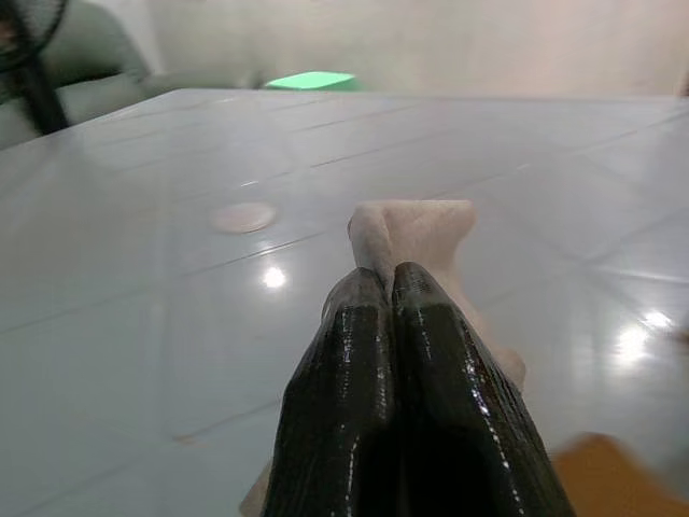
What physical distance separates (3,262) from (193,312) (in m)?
0.16

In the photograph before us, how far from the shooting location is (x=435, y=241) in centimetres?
12.7

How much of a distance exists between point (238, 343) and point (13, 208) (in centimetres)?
29.4

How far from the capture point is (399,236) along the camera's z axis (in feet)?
0.36

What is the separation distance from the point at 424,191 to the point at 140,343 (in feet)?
0.73

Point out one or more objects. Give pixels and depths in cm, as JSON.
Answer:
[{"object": "small pale tissue scrap", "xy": [415, 233], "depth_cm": 11.6}]

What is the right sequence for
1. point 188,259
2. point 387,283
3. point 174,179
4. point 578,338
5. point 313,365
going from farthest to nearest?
1. point 174,179
2. point 188,259
3. point 578,338
4. point 387,283
5. point 313,365

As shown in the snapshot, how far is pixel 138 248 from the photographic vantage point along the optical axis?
0.29 m

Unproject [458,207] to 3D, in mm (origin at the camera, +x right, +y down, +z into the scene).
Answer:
(37, -15, 145)

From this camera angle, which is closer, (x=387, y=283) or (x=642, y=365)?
(x=387, y=283)

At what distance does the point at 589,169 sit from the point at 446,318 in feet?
1.13

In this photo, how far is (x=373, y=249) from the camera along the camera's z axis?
101 millimetres

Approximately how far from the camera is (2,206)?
372 mm

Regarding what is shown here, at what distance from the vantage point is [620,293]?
21.8 cm

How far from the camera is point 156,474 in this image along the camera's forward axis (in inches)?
5.90

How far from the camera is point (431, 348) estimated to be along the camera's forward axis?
0.07 m

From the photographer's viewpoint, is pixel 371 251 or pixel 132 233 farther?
pixel 132 233

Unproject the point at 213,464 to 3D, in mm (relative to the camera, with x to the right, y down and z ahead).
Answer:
(-46, 74, 151)
